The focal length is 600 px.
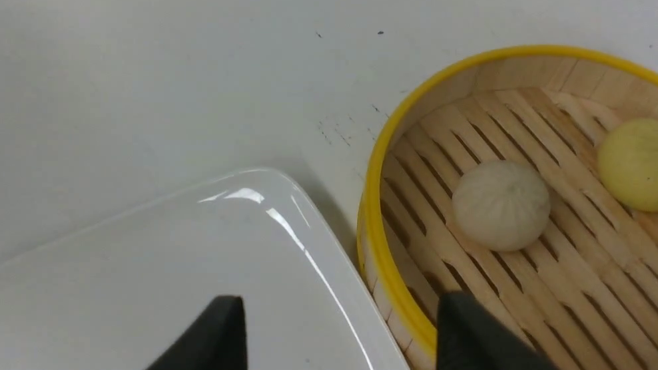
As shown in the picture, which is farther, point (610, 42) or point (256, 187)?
point (610, 42)

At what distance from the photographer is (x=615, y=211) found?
0.365 meters

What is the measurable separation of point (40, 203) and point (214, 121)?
0.412 ft

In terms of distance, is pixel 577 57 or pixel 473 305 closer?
pixel 473 305

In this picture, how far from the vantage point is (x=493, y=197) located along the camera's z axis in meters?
0.329

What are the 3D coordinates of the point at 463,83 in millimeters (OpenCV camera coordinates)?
(85, -64, 383)

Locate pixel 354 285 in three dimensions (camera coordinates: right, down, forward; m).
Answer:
(0.015, 0.058, 0.349)

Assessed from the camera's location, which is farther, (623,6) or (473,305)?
(623,6)

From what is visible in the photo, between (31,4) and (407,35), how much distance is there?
301 millimetres

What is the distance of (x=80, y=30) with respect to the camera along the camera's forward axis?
470 millimetres

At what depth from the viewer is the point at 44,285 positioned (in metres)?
0.357

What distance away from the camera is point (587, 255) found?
351 mm

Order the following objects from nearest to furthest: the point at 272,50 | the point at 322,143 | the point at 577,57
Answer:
the point at 577,57 → the point at 322,143 → the point at 272,50

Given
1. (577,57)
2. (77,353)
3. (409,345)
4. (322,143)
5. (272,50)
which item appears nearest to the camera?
(409,345)

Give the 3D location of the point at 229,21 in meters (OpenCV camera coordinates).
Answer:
(-0.079, -0.130, 0.476)

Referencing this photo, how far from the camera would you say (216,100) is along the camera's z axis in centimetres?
43.6

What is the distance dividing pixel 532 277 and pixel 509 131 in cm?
10.2

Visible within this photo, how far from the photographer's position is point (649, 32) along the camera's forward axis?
473 millimetres

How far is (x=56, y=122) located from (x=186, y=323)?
0.183 m

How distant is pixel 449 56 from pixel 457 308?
1.243 ft

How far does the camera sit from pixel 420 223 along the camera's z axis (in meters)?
0.359

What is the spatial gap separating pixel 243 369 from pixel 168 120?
335 millimetres

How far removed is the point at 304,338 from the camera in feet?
1.130
